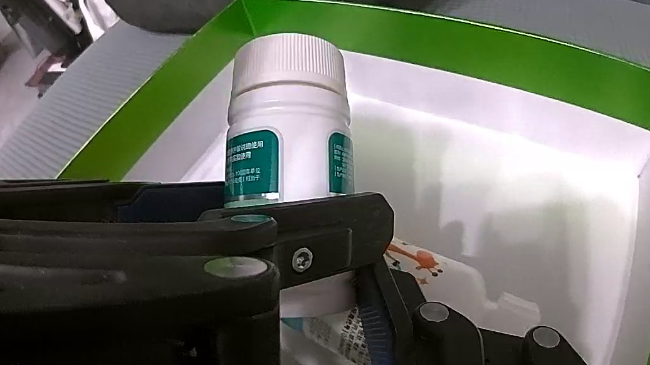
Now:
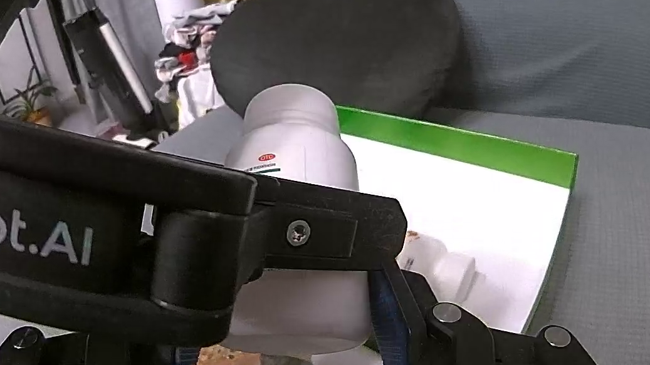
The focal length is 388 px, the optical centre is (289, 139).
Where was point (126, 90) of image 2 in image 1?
[49, 15]
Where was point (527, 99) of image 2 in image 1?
out of view
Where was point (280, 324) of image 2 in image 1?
moved
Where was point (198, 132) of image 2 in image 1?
[93, 61]
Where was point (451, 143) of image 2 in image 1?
[459, 46]
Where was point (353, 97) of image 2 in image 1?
out of view
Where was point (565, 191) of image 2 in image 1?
out of view
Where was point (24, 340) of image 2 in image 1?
on the gripper
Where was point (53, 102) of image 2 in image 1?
out of view
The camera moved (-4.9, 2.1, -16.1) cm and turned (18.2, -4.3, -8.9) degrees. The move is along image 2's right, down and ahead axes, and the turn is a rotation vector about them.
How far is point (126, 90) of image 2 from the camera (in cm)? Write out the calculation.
Match in image 1: (49, 15)
Lens distortion: too large to triangulate
Depth by eye ≈ 135.1 cm
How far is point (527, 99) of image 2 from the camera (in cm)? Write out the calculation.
Match in image 1: out of view, so can't triangulate
Depth by eye ≈ 49.8 cm
